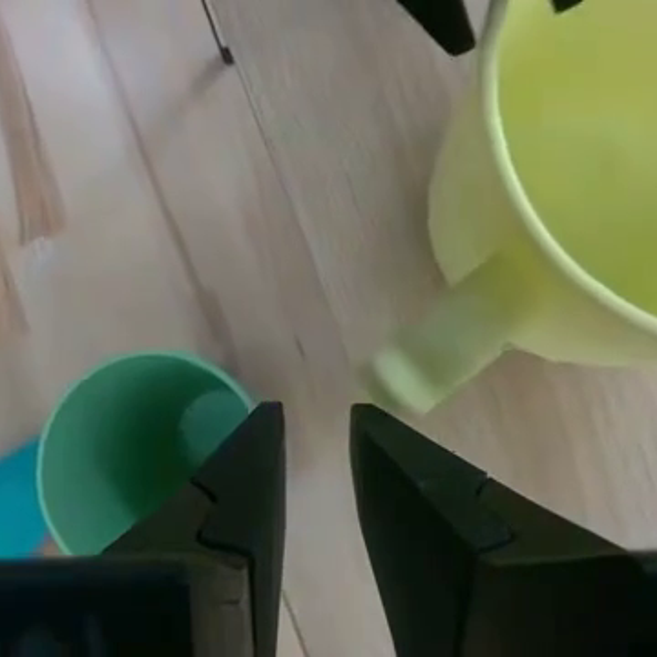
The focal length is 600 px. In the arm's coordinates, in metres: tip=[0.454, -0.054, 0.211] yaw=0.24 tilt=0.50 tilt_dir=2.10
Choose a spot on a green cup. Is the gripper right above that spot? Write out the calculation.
Green cup: at (150, 413)
Spot straight below the gripper: (356, 410)
Gap right in the picture ~ -0.101 m
Gap up in the picture ~ -0.002 m
Picture right, in the arm's axes = (cos(yaw), sin(yaw)) = (cos(0.24), sin(0.24)) = (0.971, 0.238)
Picture up, in the arm's axes = (-sin(yaw), cos(yaw)) = (-0.238, 0.971)
Move = gap right * picture right + gap up * picture up = -0.101 * (0.971, 0.238) + (-0.002) * (-0.238, 0.971) = (-0.098, -0.026) m
Goal = tip + move = (0.454, -0.054) + (-0.098, -0.026) = (0.356, -0.080) m
Distance to move = sqrt((-0.098)**2 + (-0.026)**2) = 0.101 m
Lined up (within 0.02 m)? 0.101 >= 0.02, so no
